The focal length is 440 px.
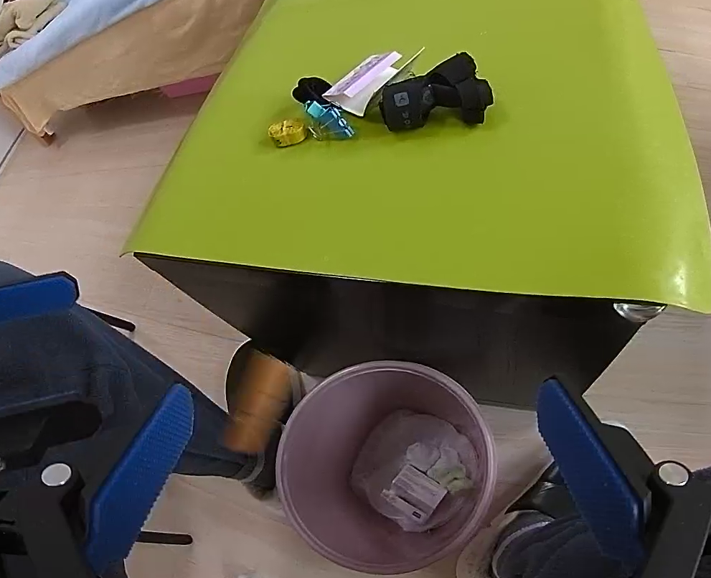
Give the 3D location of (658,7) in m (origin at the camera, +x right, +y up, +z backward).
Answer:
(0.814, 0.736, -0.787)

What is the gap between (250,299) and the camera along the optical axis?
377 mm

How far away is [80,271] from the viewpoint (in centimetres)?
98.4

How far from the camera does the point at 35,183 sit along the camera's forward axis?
51.73 inches

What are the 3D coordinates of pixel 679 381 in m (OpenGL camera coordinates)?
(0.459, -0.140, -0.495)

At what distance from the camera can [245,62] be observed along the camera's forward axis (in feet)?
1.399

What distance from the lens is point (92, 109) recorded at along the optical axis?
4.542 ft

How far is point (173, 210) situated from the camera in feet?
1.161

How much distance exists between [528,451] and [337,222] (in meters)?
0.432

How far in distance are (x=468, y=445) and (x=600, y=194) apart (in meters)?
0.385

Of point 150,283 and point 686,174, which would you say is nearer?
point 686,174

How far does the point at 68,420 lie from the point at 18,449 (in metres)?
0.021

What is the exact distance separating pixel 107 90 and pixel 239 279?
109.1cm

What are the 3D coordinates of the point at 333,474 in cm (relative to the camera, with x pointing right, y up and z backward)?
(-2.7, -22.9, -51.3)

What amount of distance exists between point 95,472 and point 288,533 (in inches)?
23.63

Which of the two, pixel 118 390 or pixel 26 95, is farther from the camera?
pixel 26 95

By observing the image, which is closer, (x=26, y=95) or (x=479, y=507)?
(x=479, y=507)

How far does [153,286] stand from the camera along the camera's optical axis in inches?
34.38

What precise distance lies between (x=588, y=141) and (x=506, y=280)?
4.90 inches

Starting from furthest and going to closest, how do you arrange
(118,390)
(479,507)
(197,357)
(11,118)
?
(11,118) → (197,357) → (479,507) → (118,390)

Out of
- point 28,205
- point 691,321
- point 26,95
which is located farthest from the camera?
point 28,205

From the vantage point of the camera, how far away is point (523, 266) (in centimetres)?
24.1

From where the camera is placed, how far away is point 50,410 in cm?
10.9
